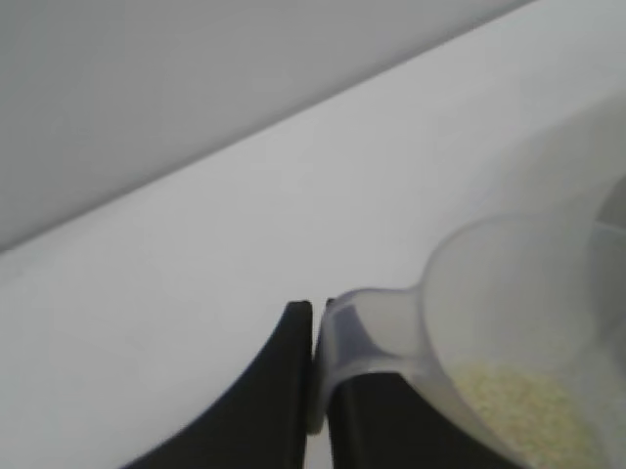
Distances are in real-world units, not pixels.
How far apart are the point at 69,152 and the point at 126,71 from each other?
72 mm

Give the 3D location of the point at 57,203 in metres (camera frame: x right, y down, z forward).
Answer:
(-0.194, -0.013, 0.370)

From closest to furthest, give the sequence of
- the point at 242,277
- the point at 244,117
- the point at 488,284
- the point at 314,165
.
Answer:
the point at 488,284
the point at 242,277
the point at 314,165
the point at 244,117

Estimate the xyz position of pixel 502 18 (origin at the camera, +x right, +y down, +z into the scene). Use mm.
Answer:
(143, -161, 402)

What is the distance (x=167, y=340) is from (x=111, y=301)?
53mm

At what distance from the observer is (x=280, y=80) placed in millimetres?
395

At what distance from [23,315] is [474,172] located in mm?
264

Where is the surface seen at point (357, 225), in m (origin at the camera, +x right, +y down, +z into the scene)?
(0.019, 0.002, 0.267)

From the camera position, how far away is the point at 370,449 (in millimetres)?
64

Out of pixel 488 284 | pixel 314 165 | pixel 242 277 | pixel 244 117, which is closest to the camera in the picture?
pixel 488 284

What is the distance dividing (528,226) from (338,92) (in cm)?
23.0

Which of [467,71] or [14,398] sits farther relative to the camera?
[467,71]

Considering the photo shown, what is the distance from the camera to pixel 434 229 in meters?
0.25

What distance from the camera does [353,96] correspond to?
1.221ft

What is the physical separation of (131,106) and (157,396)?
216mm

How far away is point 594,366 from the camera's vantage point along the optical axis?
185mm

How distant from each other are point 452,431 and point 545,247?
177mm

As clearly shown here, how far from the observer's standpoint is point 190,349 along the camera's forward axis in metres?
0.23

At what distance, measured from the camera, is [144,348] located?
0.24 m

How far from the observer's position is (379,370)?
8.9cm

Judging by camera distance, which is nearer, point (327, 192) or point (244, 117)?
point (327, 192)

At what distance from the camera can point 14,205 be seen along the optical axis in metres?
0.36
